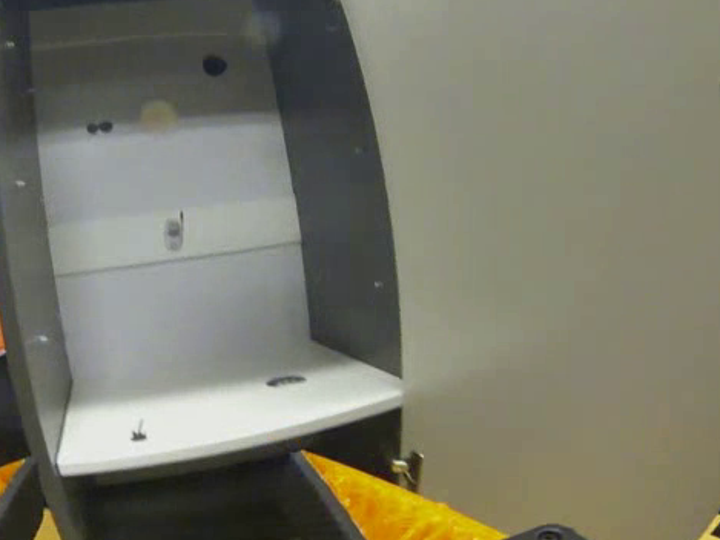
Is the point at (211, 183) more in the foreground than the grey cabinet at (16, 306)? (yes/no)
no
If you measured from the camera, how much farther would the point at (51, 470) be than the point at (338, 485)? Tell me briefly.
Around 14.0 cm, I think.
Quick check: how far is the grey cabinet at (16, 306) from the point at (197, 516)? Tell me briefly.
roughly 31.7 cm
If you measured from the camera, would the point at (234, 344) or the point at (197, 516) be closer? Tell me briefly.
The point at (197, 516) is nearer the lens.
please estimate depth for the point at (66, 241)
Tell me briefly.
It's roughly 46.9 cm from the lens.
Between the point at (51, 470) and the point at (418, 339), what's the distance? Tell me briefly.
roughly 32.1 cm
depth from camera for the point at (418, 339)
Tell me briefly.
43.5 cm or so.
